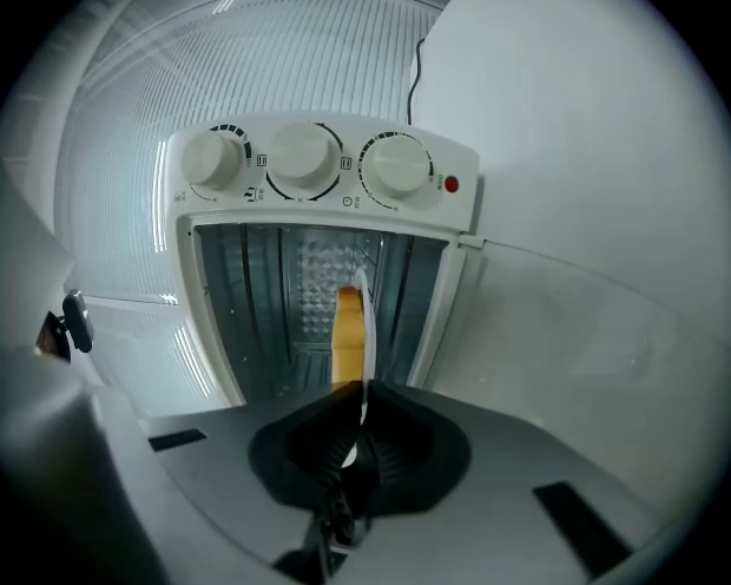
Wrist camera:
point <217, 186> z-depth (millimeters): 83
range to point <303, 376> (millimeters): 366
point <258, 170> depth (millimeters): 89
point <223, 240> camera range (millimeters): 141
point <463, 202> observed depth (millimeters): 117
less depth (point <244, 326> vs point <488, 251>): point <488, 251>
